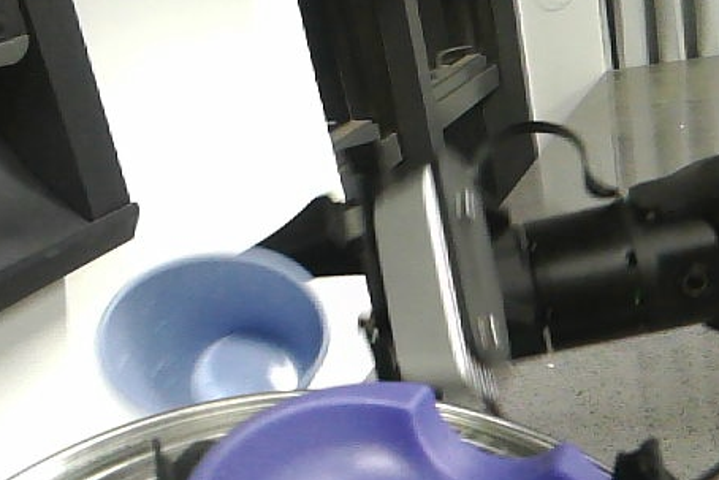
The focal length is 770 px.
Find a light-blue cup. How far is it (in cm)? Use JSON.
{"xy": [206, 328], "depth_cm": 34.0}
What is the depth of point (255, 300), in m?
0.341
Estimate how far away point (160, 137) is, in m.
0.617
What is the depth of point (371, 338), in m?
0.294
